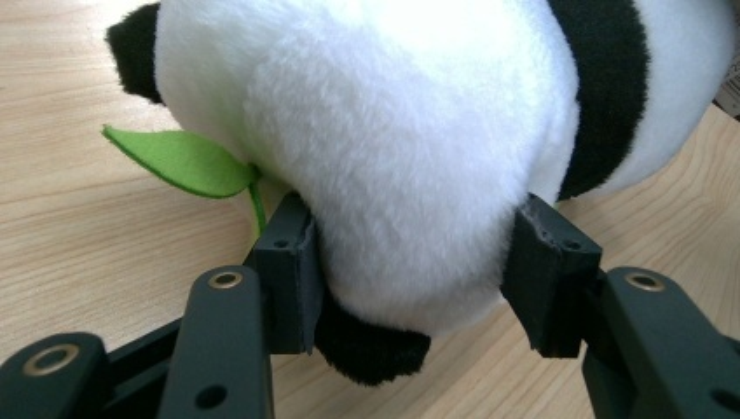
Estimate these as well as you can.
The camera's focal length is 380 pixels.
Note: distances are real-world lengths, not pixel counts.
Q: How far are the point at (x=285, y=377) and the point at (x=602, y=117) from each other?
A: approx 13.5 centimetres
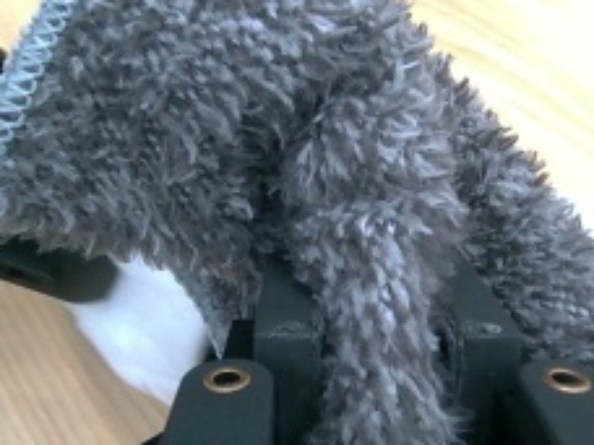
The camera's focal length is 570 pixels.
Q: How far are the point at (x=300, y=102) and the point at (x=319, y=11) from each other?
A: approx 1.4 centimetres
